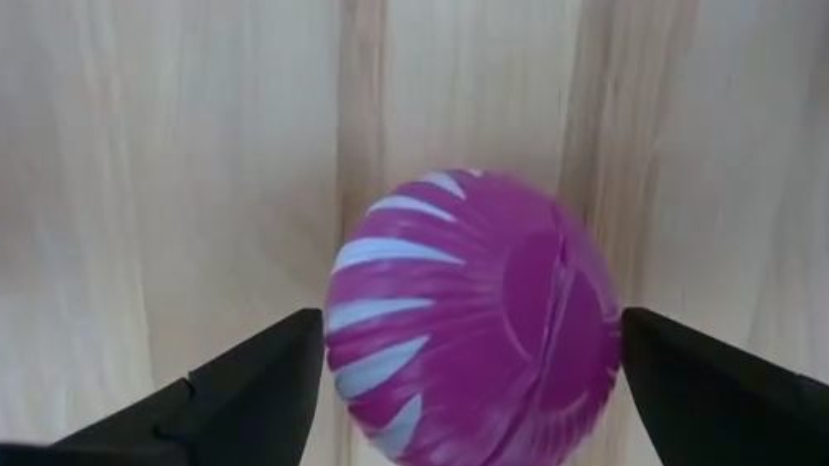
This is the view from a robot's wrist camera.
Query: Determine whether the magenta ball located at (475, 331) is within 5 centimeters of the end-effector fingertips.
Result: yes
